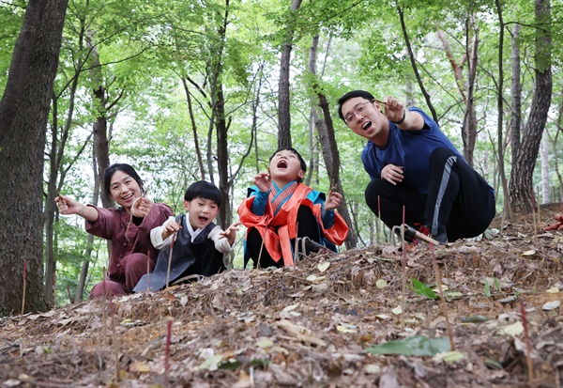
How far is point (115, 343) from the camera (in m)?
1.521
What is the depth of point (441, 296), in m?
1.503
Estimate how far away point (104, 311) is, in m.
1.955
